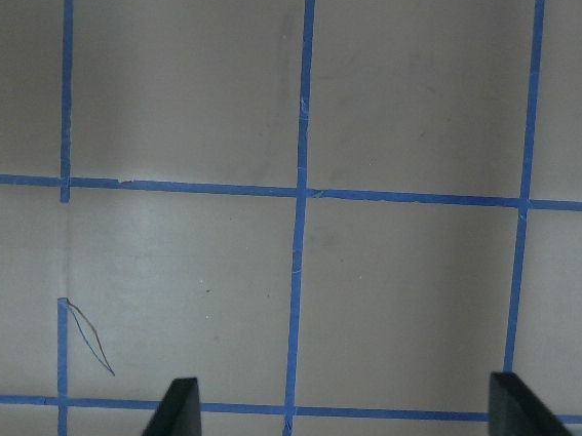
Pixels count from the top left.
How far is the surface at (421,327) located from the surface at (85,227)? -> About 375 mm.
What's the z-distance of the surface at (405,260) from the camera? -> About 512 mm.
depth of the surface at (434,182) -> About 503 mm.
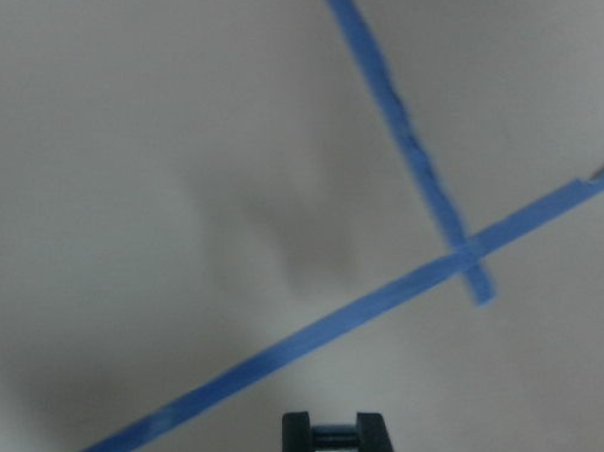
How far is the surface at (492,21) located from the surface at (249,183)? -> About 124 mm.
What's the z-distance of the surface at (408,24) from the camera? -> About 240 mm.
depth of the surface at (507,436) -> About 277 mm.
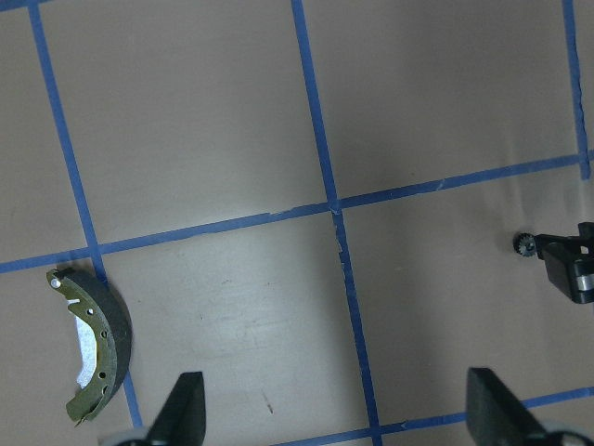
How far is the surface at (249,412) located from the surface at (561,407)? -> About 324 mm.
What's the z-distance of the surface at (225,169) from the camera? -> About 414 mm.
depth of the surface at (360,90) -> About 404 mm.
